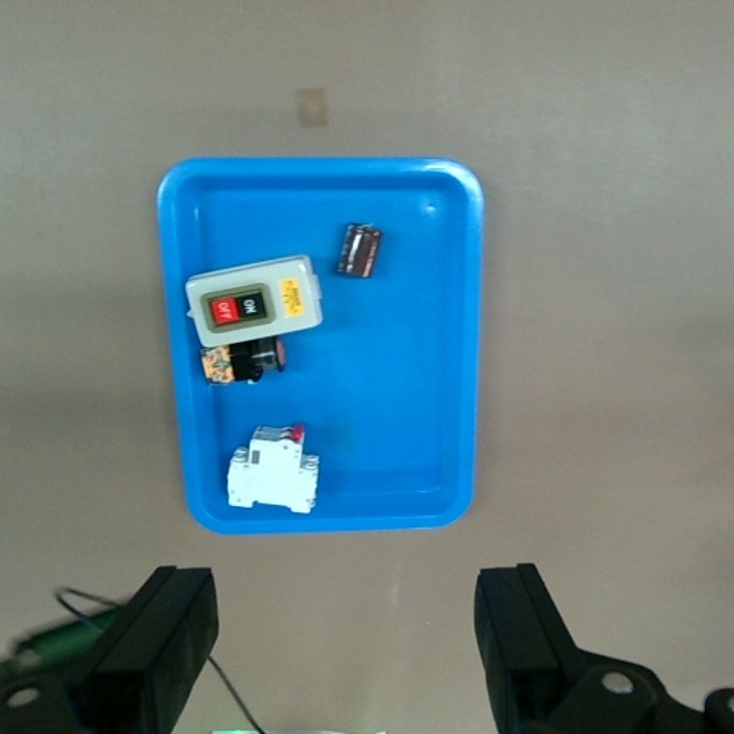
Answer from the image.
Operator: Using the camera on the wrist, should the hand be nudged up or down to point right at the blue tray at <381, 381>? Format: JSON
Robot: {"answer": "up"}
Operator: displacement to the red button at <224, 306>, fingertip origin, gripper axes
(Unit: cm) Format: JSON Count right and up and forward as positive.
Robot: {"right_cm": -11.7, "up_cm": 8.8, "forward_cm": 31.3}
Operator: What forward distance along the tool axis separates the fingertips from the blue tray at <381, 381> (cm)? Format: JSON
Robot: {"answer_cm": 39.0}
